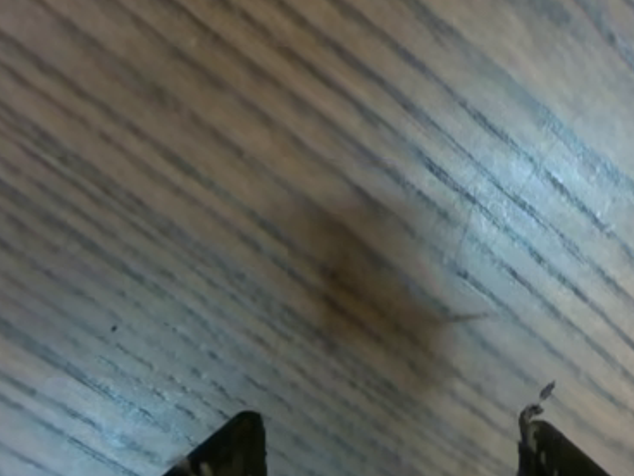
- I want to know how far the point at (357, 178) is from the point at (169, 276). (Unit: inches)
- 1.7 inches
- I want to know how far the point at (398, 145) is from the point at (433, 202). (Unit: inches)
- 0.5 inches
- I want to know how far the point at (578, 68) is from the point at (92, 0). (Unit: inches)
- 3.7 inches
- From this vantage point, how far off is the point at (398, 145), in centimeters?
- 11.3 centimeters
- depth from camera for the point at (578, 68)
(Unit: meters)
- 0.108 meters
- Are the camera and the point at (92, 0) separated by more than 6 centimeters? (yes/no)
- Yes
